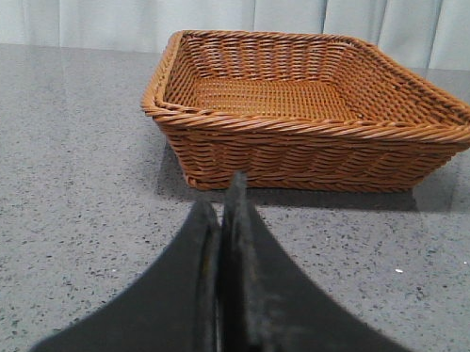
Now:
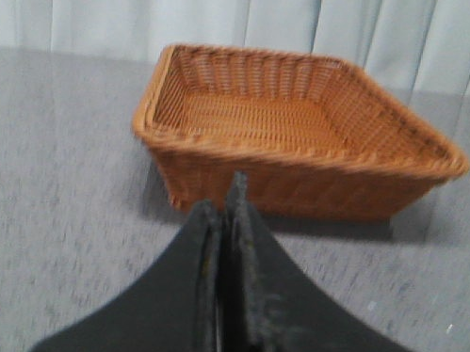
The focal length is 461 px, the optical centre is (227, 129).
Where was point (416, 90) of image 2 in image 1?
[432, 68]
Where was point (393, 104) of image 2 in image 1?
[409, 77]
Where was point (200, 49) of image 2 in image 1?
[208, 34]
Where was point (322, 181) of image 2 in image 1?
[341, 149]
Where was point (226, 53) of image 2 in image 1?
[235, 37]
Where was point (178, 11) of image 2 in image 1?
[185, 0]
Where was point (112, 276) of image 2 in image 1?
[130, 251]
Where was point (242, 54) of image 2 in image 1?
[251, 37]
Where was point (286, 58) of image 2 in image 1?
[296, 40]
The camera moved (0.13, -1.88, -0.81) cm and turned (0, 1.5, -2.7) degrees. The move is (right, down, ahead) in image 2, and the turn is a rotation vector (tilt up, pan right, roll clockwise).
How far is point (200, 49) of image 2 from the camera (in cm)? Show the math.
Match in image 1: (208, 34)
Lens distortion: small
With the camera's turn undone = (208, 34) rotated by (0, -1.5, 2.7) degrees = (200, 33)
Parallax in y = 33 - 49 = -16 px
Pixels from centre = 33 - 129 = -96 px
Depth = (focal length * move down - pixels from centre * move ahead) / parallax = (461 * (-1.88) - (-96) * (-0.81)) / (-16) = (-866.68 - 77.76) / (-16) = -944.44 / (-16) = 59.0 cm
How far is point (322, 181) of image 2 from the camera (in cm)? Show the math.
Match in image 1: (341, 149)
Lens distortion: small
With the camera's turn undone = (341, 149) rotated by (0, -1.5, 2.7) degrees = (327, 154)
Parallax in y = 154 - 181 = -27 px
Pixels from centre = 154 - 129 = 25 px
Depth = (focal length * move down - pixels from centre * move ahead) / parallax = (461 * (-1.88) - 25 * (-0.81)) / (-27) = (-866.68 - (-20.25)) / (-27) = -846.43 / (-27) = 31.3 cm
